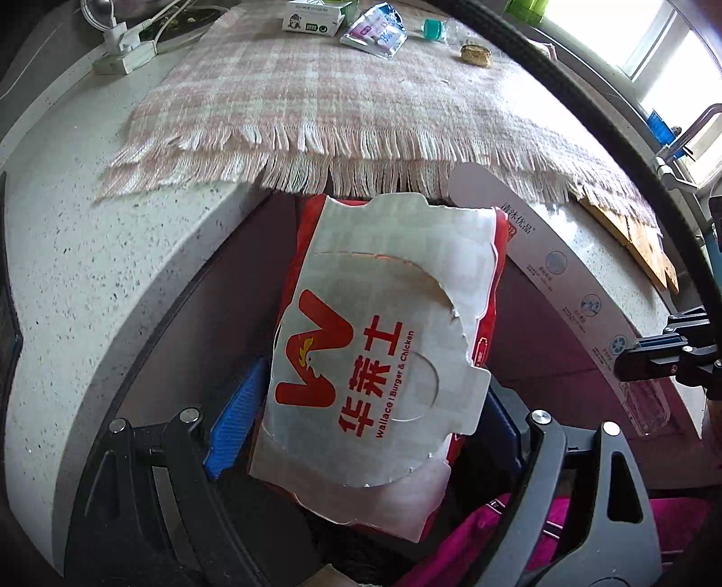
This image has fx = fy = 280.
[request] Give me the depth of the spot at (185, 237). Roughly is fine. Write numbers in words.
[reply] one hundred twenty-three millimetres
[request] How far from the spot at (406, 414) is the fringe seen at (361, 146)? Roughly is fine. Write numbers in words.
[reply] one hundred fifty-three millimetres
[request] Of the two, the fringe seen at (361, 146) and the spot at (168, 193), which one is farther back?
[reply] the fringe seen at (361, 146)
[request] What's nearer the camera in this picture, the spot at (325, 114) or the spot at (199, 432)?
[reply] the spot at (199, 432)
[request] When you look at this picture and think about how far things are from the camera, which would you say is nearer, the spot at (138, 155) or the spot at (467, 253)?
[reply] the spot at (467, 253)
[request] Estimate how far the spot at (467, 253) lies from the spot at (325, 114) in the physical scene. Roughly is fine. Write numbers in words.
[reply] one hundred forty-four millimetres
